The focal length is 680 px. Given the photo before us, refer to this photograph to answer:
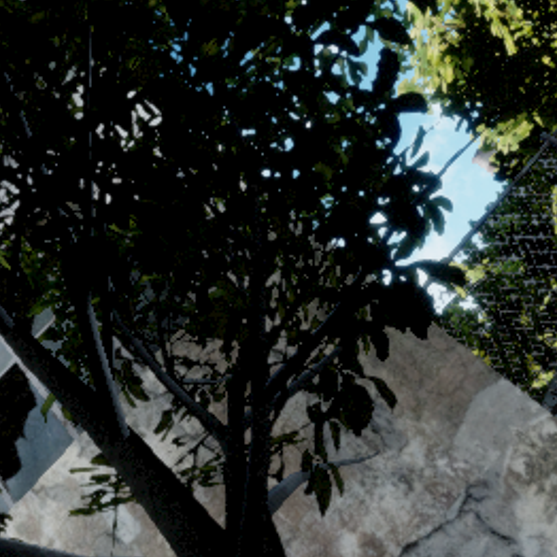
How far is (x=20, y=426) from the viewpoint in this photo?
14503mm

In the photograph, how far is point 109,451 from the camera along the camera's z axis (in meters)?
3.31

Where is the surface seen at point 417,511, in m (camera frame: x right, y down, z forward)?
(1.07, 1.83, 5.84)

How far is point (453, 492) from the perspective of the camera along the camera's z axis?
583cm

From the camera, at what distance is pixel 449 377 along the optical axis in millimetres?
6118

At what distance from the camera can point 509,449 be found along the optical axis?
5.83m

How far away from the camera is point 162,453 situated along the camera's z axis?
650 cm

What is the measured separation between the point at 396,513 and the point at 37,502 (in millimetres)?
3388

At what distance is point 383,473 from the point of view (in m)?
5.99

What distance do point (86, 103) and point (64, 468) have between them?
494cm

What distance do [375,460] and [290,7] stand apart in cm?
382

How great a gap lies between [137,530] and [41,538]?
995 mm

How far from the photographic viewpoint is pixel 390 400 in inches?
162

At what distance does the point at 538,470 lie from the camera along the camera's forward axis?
573cm

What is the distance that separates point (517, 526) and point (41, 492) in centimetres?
425

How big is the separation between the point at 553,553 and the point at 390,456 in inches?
52.1

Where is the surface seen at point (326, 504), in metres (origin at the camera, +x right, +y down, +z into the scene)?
(0.25, 1.33, 4.29)

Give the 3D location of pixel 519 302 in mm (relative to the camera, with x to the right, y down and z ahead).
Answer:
(9897, 821, 30109)
